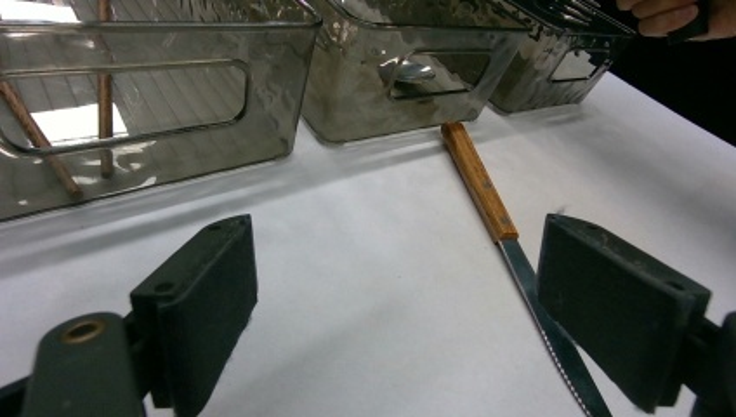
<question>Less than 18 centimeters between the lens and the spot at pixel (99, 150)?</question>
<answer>yes</answer>
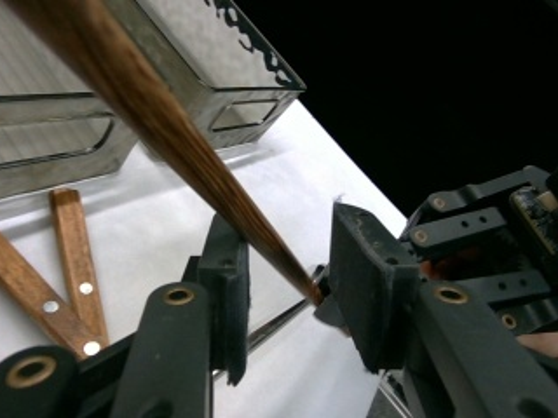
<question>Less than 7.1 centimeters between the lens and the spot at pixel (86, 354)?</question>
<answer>no</answer>
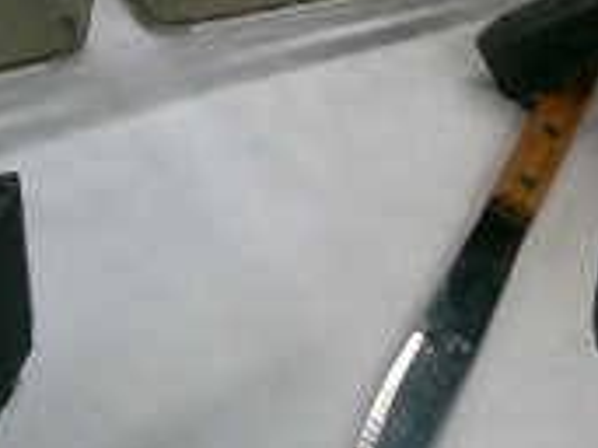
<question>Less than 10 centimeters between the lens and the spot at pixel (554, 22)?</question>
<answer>no</answer>
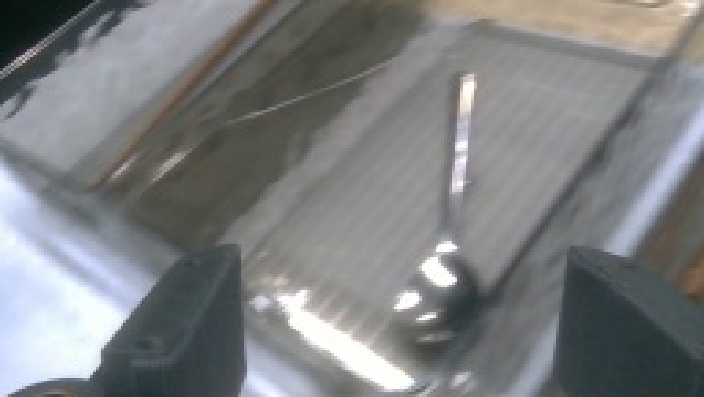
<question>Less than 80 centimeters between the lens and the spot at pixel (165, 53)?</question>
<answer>yes</answer>
